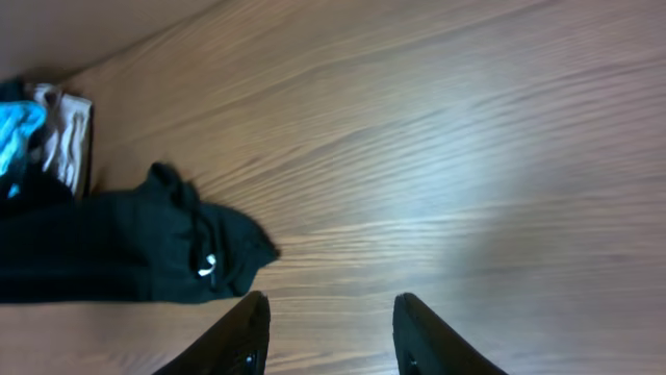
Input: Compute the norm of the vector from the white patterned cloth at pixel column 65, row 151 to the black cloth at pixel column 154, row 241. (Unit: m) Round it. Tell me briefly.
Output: Best guess: 0.26m.
